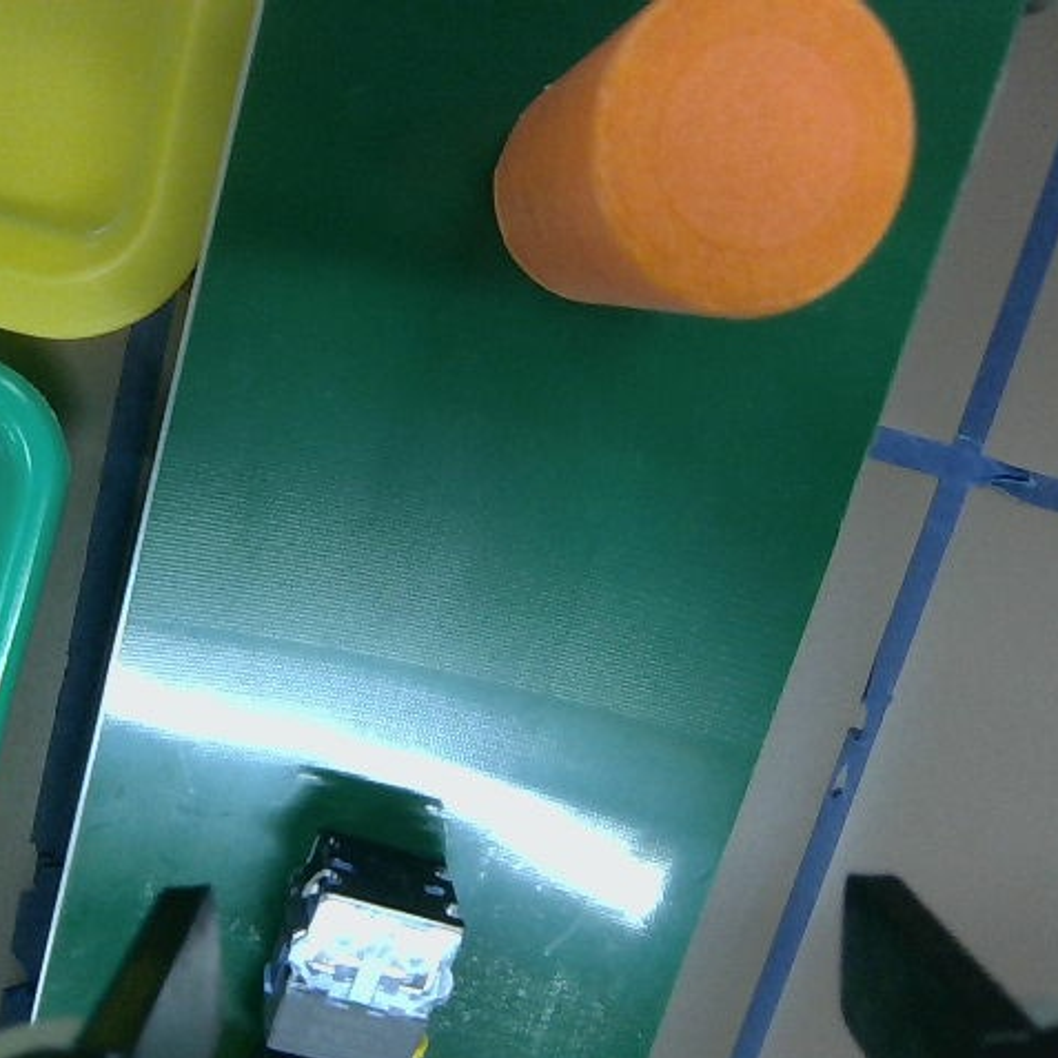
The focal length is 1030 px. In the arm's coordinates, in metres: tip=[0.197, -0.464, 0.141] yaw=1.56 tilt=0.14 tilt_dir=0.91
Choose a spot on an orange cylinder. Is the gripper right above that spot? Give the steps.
Orange cylinder: at (715, 167)
Where the gripper would land: (465, 731)
Error right in the image ~ 0.023 m
Error up in the image ~ 0.107 m
Image right, in the arm's axes = (cos(yaw), sin(yaw)) = (cos(1.56), sin(1.56)) = (0.011, 1.000)
Image up, in the arm's axes = (-sin(yaw), cos(yaw)) = (-1.000, 0.011)
Move = error right * image right + error up * image up = 0.023 * (0.011, 1.000) + 0.107 * (-1.000, 0.011) = (-0.107, 0.024) m
New position = tip + move = (0.197, -0.464) + (-0.107, 0.024) = (0.090, -0.440) m
Distance to move = sqrt((-0.107)**2 + 0.024**2) = 0.110 m
Lined up (within 0.02 m)? 0.110 >= 0.02, so no
